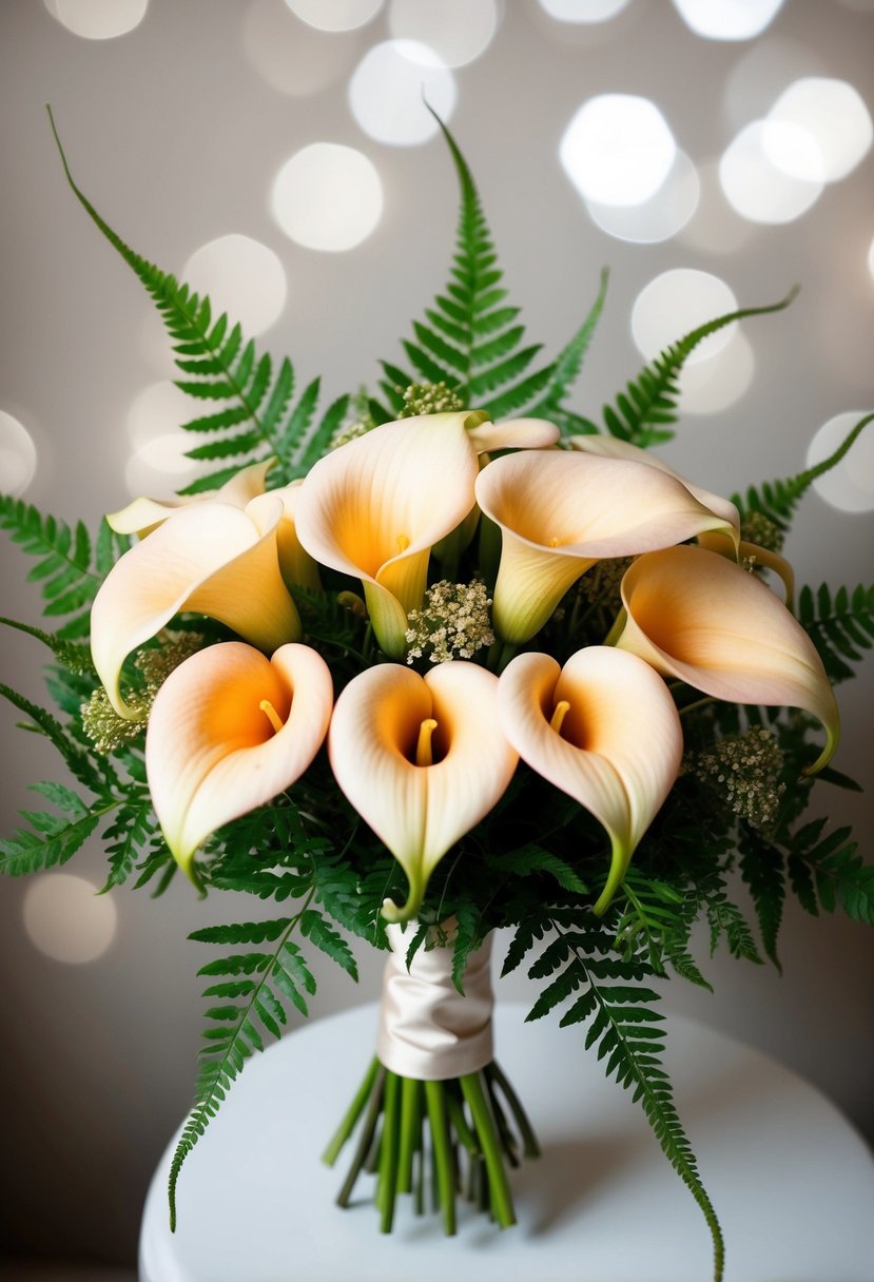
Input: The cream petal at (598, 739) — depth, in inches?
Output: 26.1
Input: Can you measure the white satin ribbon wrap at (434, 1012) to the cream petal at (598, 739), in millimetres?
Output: 254
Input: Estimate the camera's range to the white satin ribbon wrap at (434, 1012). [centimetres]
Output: 83.3
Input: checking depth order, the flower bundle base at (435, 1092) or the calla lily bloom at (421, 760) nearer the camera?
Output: calla lily bloom
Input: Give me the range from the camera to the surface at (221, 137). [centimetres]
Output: 109.4
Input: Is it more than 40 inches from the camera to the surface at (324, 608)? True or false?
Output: false
